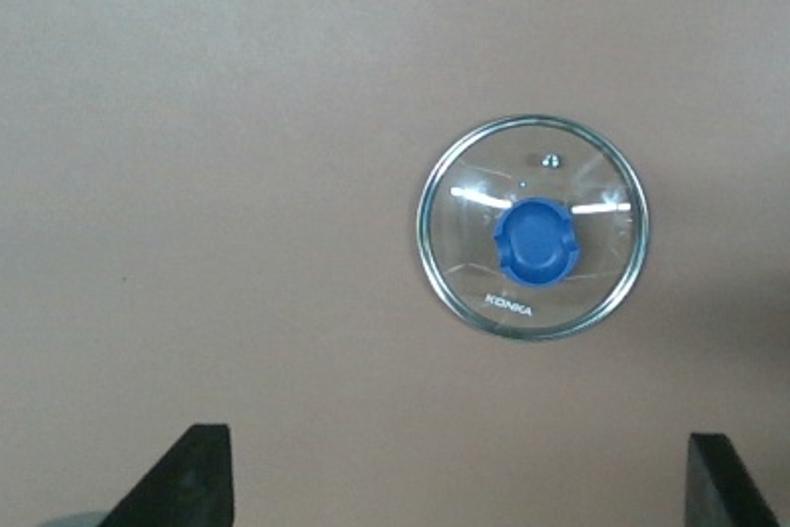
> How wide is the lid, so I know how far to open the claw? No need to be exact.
17 centimetres.
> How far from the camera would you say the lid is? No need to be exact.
53 centimetres.
